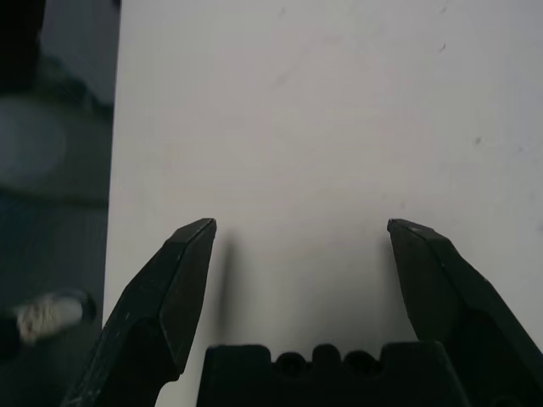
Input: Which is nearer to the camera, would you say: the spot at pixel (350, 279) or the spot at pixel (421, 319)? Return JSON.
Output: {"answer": "spot at pixel (421, 319)"}
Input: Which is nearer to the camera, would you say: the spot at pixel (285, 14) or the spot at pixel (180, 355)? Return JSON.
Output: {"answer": "spot at pixel (180, 355)"}
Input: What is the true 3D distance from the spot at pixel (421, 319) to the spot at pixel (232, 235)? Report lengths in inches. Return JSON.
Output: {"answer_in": 3.0}
